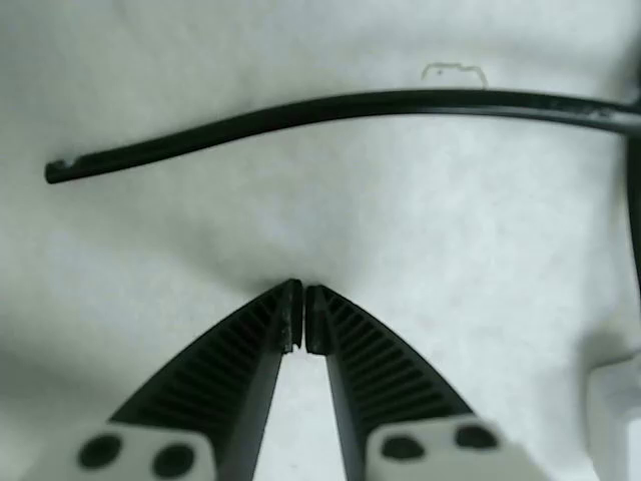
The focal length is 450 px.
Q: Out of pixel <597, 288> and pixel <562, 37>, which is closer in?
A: pixel <562, 37>
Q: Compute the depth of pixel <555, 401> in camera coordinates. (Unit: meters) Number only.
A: 0.135
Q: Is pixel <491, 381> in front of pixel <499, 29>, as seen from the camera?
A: Nope
